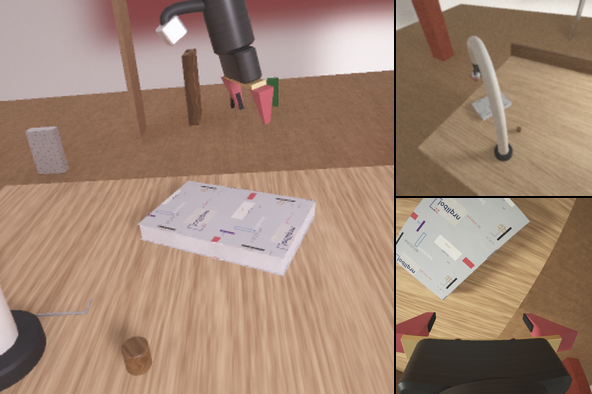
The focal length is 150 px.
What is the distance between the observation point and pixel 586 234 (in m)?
1.00

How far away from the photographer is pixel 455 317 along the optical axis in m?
0.32

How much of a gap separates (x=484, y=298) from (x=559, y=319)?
1.41 metres

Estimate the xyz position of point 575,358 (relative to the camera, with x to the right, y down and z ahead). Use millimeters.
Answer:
(1356, 984, 1983)

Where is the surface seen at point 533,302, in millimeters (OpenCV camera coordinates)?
(368, 58, 1322)

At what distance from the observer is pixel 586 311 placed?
1.45 meters

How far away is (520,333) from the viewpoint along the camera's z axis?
1539mm

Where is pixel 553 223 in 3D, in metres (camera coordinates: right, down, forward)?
(0.108, -0.126, 0.221)

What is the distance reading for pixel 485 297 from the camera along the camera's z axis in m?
0.29

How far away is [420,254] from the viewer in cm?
21.0

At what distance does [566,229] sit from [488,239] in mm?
1066

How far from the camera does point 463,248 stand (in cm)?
21.3

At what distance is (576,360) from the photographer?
1.96 m

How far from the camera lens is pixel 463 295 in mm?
287

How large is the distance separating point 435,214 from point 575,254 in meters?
1.23
